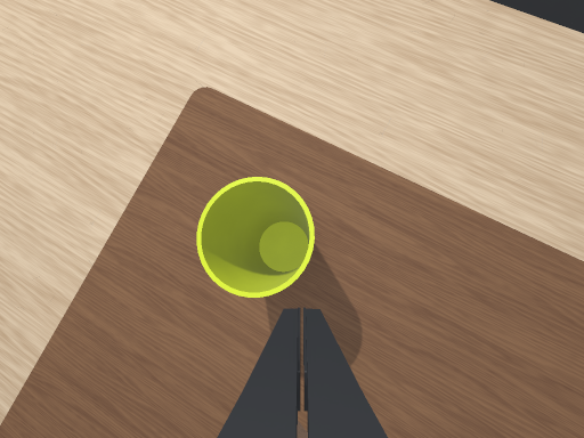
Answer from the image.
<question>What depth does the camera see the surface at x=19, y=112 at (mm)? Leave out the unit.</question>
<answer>379</answer>
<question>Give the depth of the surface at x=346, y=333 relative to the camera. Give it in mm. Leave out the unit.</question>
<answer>292</answer>
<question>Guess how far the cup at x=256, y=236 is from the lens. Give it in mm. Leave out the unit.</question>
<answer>300</answer>
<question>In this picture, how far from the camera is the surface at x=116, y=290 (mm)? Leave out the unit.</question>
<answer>330</answer>
